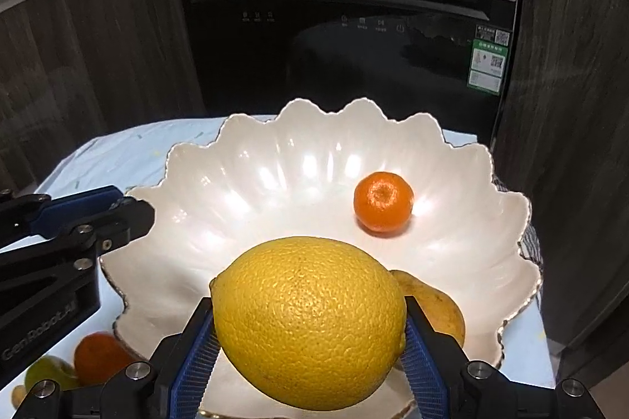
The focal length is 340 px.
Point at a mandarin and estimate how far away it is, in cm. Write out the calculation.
Pixel: (383, 201)
Edges: (377, 236), (388, 172)
Size in the image = √((388 − 377)² + (236 − 172)²) = 65 px
Actual size ≈ 5.0 cm
Depth = focal length × actual size ÷ size in the image = 340 × 5.0 ÷ 65 = 26.2 cm
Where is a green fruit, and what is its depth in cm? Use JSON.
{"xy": [48, 371], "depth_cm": 15.7}
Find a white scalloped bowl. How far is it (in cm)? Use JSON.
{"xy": [246, 185], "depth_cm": 30.7}
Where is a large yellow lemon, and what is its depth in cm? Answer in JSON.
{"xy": [307, 321], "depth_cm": 8.1}
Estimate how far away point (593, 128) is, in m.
0.307
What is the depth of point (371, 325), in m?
0.082
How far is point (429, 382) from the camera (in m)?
0.076
